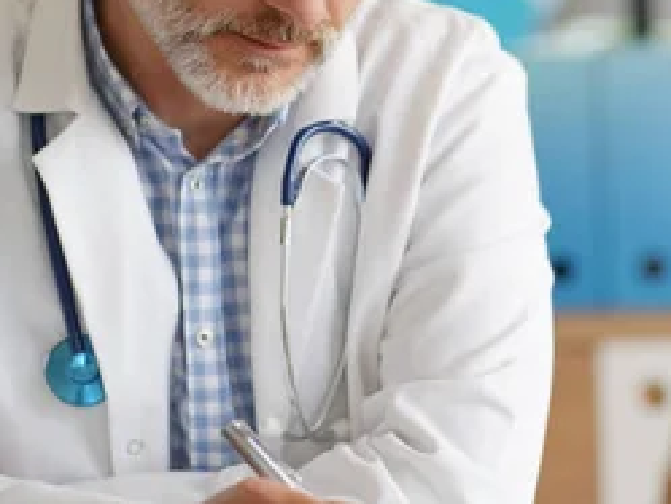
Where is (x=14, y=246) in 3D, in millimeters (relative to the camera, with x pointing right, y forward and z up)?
(-265, 1854, 5)

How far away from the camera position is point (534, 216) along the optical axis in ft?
6.45

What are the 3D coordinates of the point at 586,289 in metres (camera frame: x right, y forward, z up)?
(0.37, 3.24, -0.06)

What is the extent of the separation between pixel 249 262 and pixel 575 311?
4.76 ft

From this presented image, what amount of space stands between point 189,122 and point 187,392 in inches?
9.5

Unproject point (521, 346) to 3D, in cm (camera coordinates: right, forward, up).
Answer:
(16, 187, -8)

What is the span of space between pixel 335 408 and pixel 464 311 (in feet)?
0.47

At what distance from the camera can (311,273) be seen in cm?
187

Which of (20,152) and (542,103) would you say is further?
(542,103)

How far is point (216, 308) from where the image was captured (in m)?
1.86

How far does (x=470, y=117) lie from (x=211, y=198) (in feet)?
0.79

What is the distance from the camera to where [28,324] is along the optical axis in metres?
1.85

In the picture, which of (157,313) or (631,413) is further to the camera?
(631,413)

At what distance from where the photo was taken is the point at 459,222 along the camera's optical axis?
6.20ft

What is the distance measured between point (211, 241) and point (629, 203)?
145cm

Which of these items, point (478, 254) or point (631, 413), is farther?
point (631, 413)

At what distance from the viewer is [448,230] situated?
1.89m

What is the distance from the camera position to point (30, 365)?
184 cm

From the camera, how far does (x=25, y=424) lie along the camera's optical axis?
183 cm

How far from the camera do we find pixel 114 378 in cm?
181
